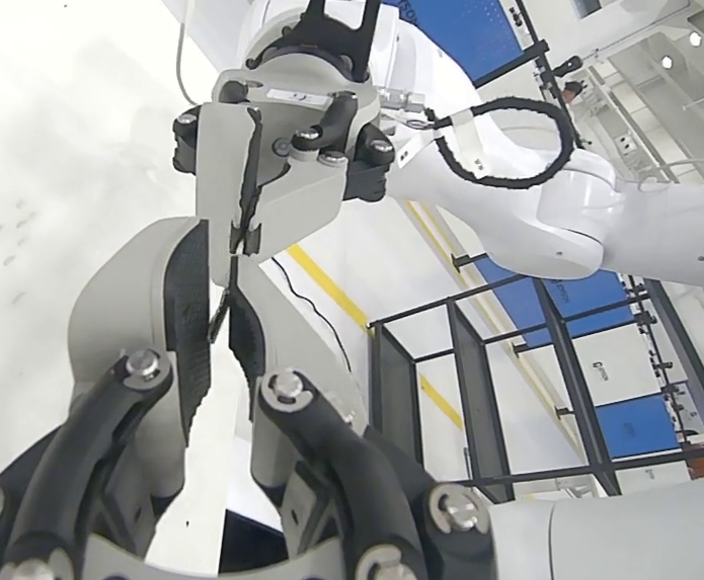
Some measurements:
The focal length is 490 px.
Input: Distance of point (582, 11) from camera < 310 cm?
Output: No.
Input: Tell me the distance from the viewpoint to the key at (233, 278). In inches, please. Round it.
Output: Approximately 5 in.
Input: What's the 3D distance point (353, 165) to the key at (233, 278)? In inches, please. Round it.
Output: Approximately 3 in.
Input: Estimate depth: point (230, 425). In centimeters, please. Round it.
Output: Approximately 37 cm.
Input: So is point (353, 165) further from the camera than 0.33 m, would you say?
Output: No.
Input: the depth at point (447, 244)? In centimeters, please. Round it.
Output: Approximately 398 cm.
